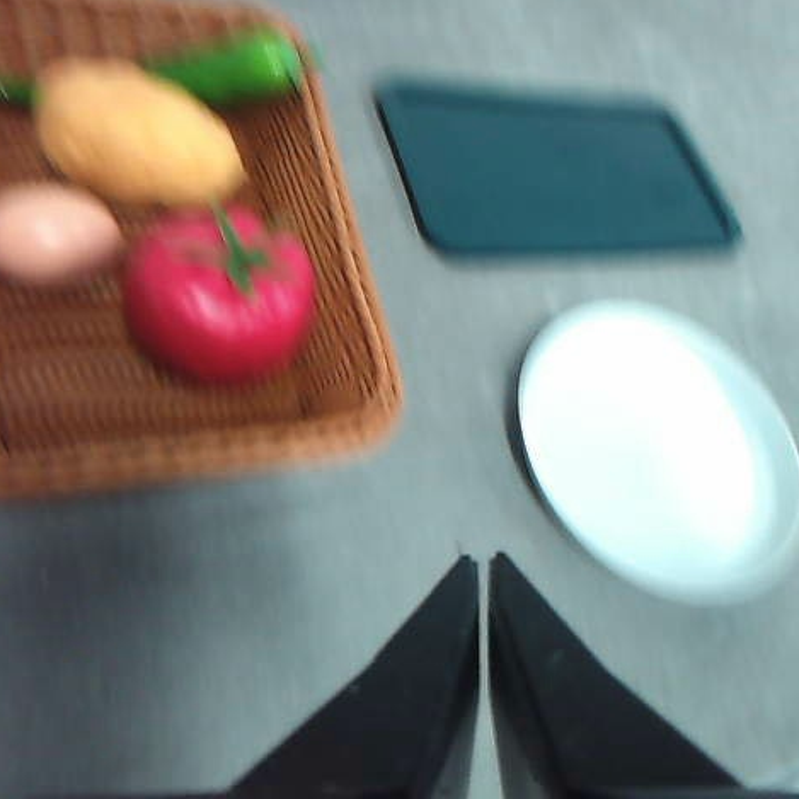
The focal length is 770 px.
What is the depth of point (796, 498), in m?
0.47
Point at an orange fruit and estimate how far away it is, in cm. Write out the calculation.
Pixel: (137, 133)
Edges: (108, 198), (164, 81)
Span in pixels = sqrt((164 - 108)^2 + (198 - 81)^2) = 130 px
True span ≈ 6.4 cm
Depth = focal length * true span / span in pixels = 770 * 6.4 / 130 = 37.9 cm
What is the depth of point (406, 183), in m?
0.50
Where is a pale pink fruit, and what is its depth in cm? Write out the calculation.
Pixel: (45, 235)
Edges: (28, 184), (61, 283)
Span in pixels = sqrt((61 - 28)^2 + (283 - 184)^2) = 104 px
True span ≈ 4.5 cm
Depth = focal length * true span / span in pixels = 770 * 4.5 / 104 = 33.3 cm
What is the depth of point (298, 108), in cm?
42.9
